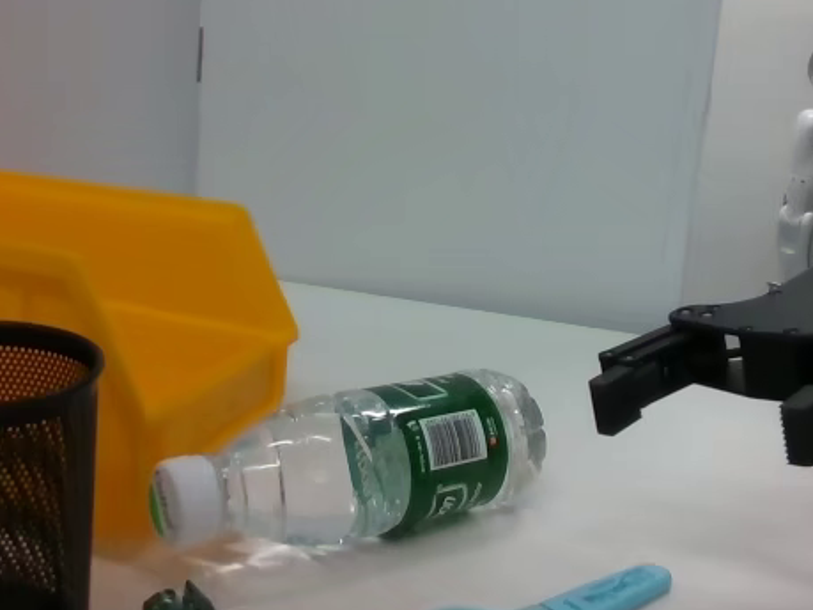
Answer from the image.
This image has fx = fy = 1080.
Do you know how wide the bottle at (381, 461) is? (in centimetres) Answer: 5.8cm
